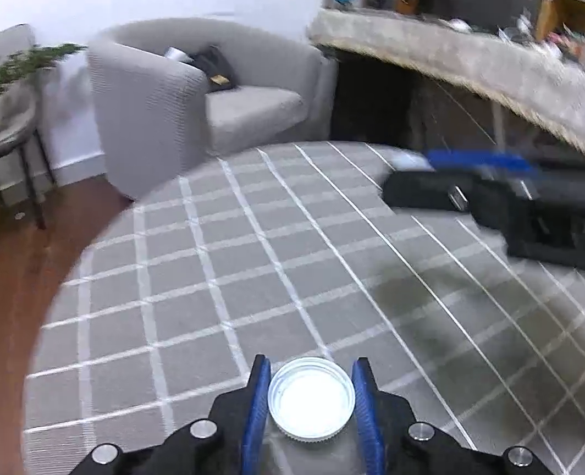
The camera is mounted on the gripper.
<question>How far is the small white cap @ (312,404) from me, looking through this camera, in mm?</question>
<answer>112 millimeters</answer>
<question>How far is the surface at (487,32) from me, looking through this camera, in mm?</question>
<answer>839 millimeters</answer>
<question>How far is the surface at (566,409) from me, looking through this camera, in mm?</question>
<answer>126 millimeters</answer>
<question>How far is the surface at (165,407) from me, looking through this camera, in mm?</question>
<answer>131 millimeters</answer>
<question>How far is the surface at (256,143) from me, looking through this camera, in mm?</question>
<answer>1000 millimeters</answer>
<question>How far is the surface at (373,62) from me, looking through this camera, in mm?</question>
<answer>1388 millimeters</answer>
